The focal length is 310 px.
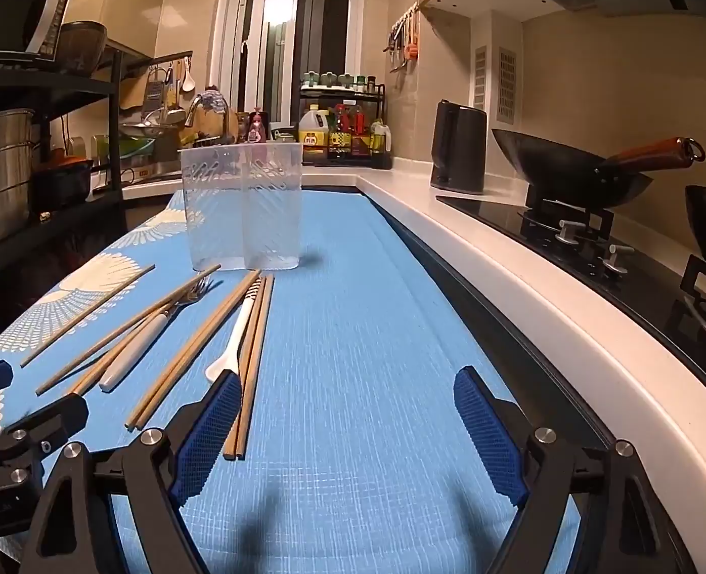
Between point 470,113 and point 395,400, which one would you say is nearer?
point 395,400

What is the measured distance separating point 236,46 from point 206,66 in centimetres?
22.0

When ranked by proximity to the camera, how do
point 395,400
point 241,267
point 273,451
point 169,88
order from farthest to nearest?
point 169,88 → point 241,267 → point 395,400 → point 273,451

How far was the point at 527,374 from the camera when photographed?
22.4cm

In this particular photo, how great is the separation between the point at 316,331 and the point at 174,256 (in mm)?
283

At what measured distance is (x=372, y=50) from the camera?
1236mm

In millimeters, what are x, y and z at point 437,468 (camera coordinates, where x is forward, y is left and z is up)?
(146, -47, -100)

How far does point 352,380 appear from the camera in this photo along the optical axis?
0.21 metres

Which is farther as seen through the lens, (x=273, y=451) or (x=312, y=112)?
(x=312, y=112)

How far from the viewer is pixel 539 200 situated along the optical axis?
0.50 meters

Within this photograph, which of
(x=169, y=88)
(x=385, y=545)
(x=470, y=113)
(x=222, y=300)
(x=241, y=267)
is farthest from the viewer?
(x=169, y=88)

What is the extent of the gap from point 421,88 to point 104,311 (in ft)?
3.72

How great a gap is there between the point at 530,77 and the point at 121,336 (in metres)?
1.28

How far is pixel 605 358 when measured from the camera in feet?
0.49

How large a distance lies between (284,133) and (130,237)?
111.5cm

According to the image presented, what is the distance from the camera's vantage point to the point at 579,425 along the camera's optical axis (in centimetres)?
16.5

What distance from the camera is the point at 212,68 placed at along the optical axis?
1.17 meters

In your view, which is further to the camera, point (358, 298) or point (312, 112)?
point (312, 112)

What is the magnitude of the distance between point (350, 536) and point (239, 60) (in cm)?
182.6

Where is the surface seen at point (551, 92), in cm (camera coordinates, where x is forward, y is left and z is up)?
(71.1, -65.2, 63.8)

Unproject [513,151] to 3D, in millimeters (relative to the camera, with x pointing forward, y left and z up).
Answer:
(467, -288, 245)

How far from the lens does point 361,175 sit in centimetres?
96.1

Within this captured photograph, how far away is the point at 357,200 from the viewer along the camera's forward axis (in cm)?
76.6
